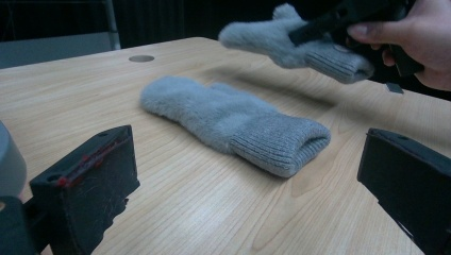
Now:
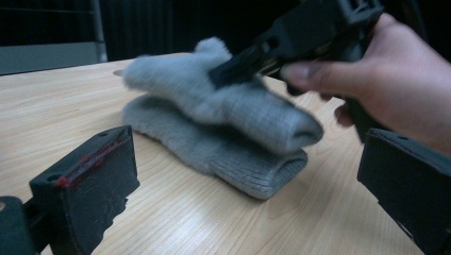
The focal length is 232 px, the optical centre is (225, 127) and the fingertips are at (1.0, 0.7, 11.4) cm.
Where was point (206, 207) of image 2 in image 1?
[227, 187]
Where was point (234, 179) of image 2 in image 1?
[255, 157]
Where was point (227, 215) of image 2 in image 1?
[248, 193]
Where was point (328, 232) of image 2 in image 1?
[353, 209]
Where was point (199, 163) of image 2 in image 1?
[219, 142]
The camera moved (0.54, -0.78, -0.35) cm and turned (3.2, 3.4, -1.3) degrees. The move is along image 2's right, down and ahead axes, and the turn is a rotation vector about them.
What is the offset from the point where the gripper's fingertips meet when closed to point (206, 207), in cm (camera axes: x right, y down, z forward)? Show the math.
In image 1: (227, 187)
Lens distortion: small
Corrected for the turn = (227, 187) rotated by (-3.2, -3.4, 1.3) degrees = (212, 201)
Parallax in x = 212 - 206 = 6 px, too small to triangulate
Estimated depth: about 19.0 cm
Right of the camera = (x - centre x) * depth / focal length = (206 - 225) * 19.0 / 232 = -1.6 cm
Down from the camera = (y - centre y) * depth / focal length = (207 - 127) * 19.0 / 232 = 6.6 cm
Offset = (right, down, depth) - fingertips = (-1.6, 6.6, 19.0) - (1.0, 0.7, 11.4) = (-2.6, 5.9, 7.6) cm
Between the fingers? no
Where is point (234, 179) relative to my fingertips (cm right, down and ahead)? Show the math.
In image 1: (255, 157)
Lens distortion: small
Corrected for the turn = (255, 157) rotated by (-3.2, -3.4, 1.3) degrees = (240, 171)
Parallax in y = 171 - 179 = -8 px, too small to triangulate
Estimated depth: about 19.9 cm
Right of the camera = (x - centre x) * depth / focal length = (234 - 225) * 19.9 / 232 = 0.8 cm
Down from the camera = (y - centre y) * depth / focal length = (179 - 127) * 19.9 / 232 = 4.5 cm
Offset = (right, down, depth) - fingertips = (0.8, 4.5, 19.9) - (1.0, 0.7, 11.4) = (-0.2, 3.8, 8.5) cm
Between the fingers? no
